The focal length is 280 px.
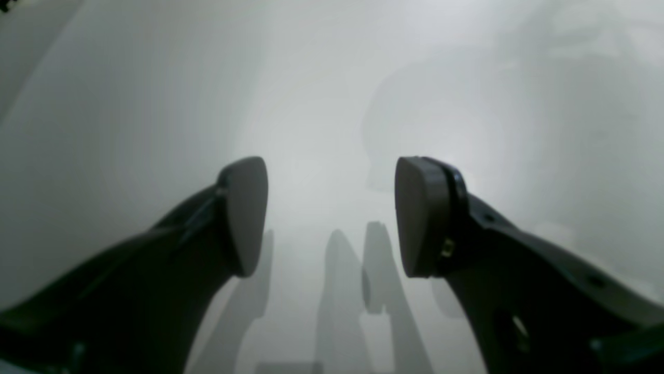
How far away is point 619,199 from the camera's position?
13.2 cm

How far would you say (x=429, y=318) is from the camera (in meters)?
0.135

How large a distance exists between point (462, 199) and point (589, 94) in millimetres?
132

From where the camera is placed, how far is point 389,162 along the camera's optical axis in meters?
0.161

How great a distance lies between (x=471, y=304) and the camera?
7.8 centimetres

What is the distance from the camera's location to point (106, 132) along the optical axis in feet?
0.705

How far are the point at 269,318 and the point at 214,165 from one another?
102mm

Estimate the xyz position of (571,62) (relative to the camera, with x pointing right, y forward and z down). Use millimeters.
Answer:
(130, 154, -70)

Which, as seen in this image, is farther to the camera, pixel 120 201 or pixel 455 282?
pixel 120 201

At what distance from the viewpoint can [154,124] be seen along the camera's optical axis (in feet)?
0.679

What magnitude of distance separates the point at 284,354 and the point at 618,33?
250 millimetres

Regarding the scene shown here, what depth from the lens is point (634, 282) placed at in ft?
0.399

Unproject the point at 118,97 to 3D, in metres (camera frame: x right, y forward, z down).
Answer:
(-0.176, 0.224, -0.074)

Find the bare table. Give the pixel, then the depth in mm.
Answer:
(311, 78), 189 mm

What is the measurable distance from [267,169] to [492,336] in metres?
0.143

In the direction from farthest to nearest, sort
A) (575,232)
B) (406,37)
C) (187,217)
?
1. (406,37)
2. (575,232)
3. (187,217)

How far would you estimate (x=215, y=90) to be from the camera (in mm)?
204

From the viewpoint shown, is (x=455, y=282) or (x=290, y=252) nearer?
(x=455, y=282)
